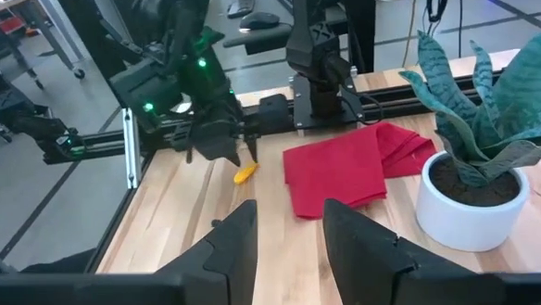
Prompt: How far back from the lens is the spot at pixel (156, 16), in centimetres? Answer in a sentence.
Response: The range from the camera to the spot at pixel (156, 16) is 32.8 centimetres.

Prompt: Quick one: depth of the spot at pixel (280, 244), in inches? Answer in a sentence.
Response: The spot at pixel (280, 244) lies at roughly 15.8 inches from the camera.

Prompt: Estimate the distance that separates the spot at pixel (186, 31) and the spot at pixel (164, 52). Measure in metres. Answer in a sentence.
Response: A string stretched from the spot at pixel (186, 31) to the spot at pixel (164, 52) would measure 0.035 metres.

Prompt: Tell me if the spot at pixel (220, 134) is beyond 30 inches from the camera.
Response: no

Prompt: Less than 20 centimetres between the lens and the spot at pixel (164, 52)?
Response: no

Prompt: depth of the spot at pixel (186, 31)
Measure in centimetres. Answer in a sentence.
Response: The camera is separated from the spot at pixel (186, 31) by 33.2 centimetres.

